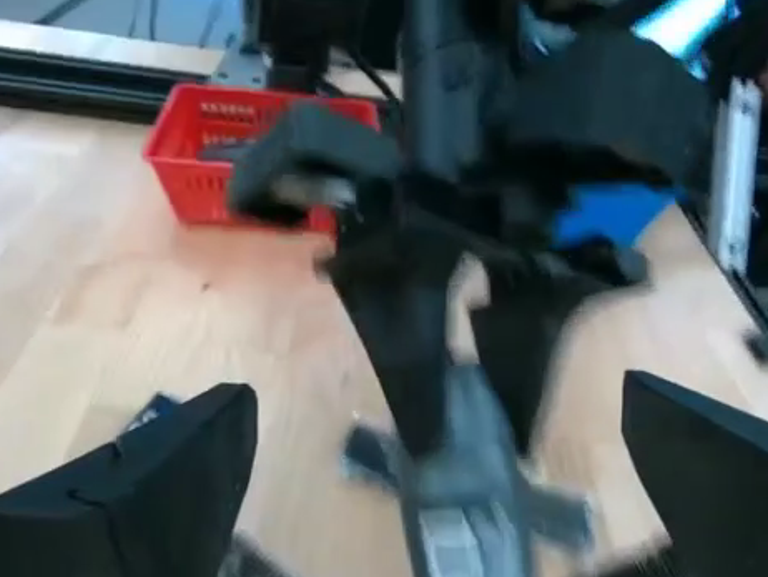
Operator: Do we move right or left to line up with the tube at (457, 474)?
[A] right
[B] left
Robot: A
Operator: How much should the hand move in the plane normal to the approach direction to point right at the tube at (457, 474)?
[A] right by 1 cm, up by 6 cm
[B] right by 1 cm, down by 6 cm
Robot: B
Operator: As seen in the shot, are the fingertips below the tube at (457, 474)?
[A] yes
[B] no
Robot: B
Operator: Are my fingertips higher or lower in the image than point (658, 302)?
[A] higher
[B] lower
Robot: B
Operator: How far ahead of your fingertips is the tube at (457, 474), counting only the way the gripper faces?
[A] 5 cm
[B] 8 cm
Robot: A
